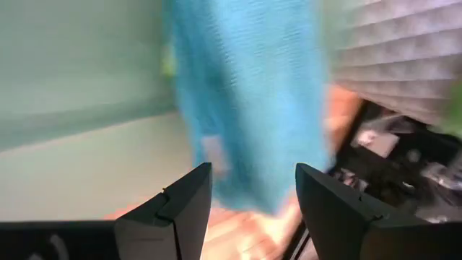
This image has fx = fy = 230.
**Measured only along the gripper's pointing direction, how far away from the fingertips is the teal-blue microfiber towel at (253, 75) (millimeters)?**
33 millimeters

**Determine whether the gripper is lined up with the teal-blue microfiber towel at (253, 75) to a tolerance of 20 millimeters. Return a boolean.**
false

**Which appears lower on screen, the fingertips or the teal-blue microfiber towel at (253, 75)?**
the fingertips

